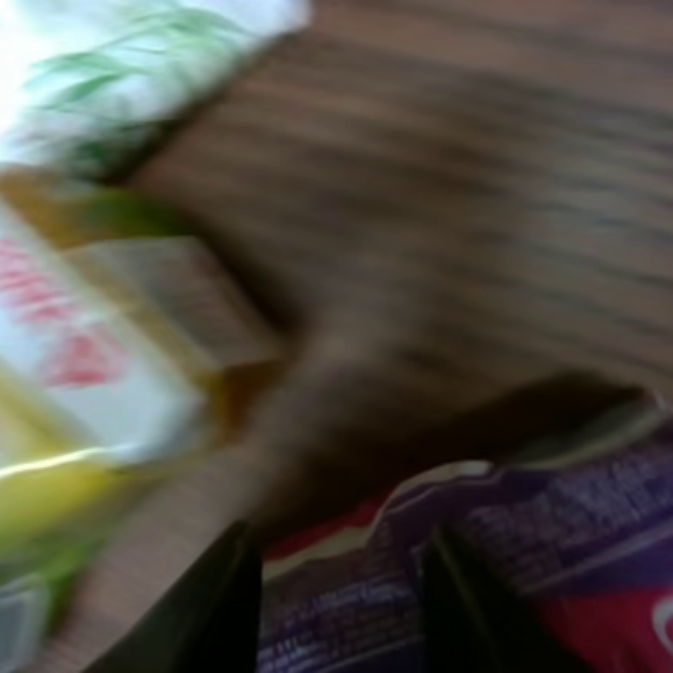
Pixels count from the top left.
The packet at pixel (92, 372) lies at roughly 4 inches from the camera.
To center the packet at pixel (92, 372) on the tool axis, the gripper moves 1 inch left and 1 inch up.
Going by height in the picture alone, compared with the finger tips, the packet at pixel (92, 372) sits higher.
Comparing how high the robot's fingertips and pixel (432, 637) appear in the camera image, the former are higher.
